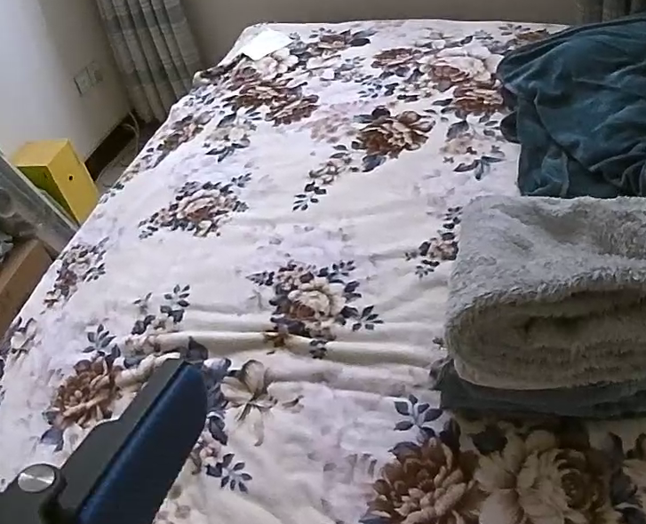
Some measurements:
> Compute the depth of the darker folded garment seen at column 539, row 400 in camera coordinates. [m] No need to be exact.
About 0.63 metres.
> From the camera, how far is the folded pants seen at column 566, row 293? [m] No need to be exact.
About 0.52 metres.
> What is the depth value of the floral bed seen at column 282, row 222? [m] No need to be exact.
About 1.09 metres.
